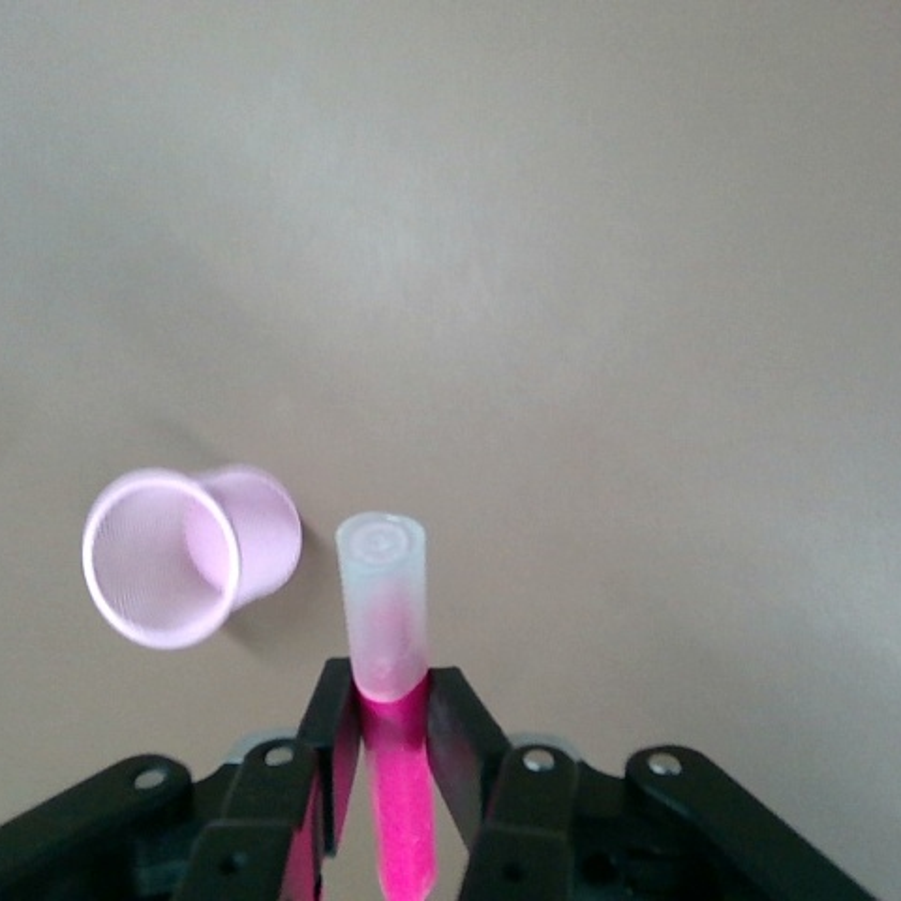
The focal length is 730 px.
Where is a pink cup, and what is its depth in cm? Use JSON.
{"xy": [183, 549], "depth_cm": 46.8}
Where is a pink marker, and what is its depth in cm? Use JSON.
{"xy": [383, 549], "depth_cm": 12.3}
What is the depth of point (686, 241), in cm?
41.2
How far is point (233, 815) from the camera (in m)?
0.102
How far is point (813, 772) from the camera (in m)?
0.415
